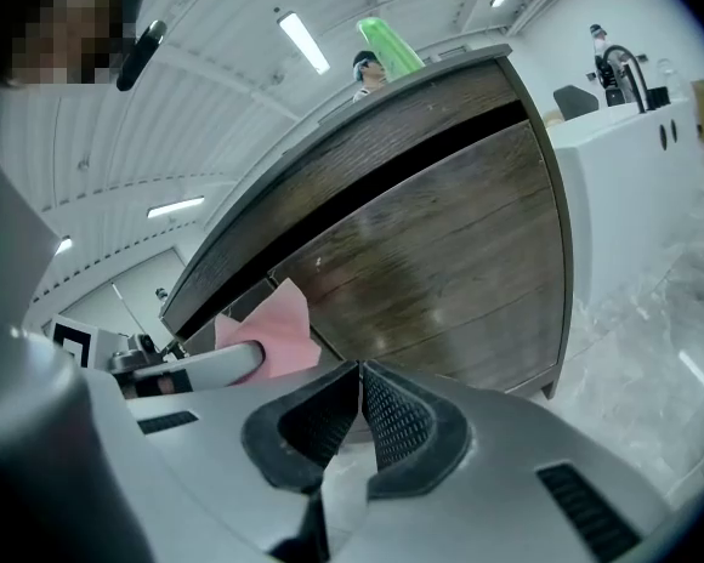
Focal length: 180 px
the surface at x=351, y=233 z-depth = 19.4 cm
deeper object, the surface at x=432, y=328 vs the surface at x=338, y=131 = The surface at x=432, y=328
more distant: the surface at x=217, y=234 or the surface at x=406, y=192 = The surface at x=217, y=234
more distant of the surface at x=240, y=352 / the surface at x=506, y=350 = The surface at x=506, y=350
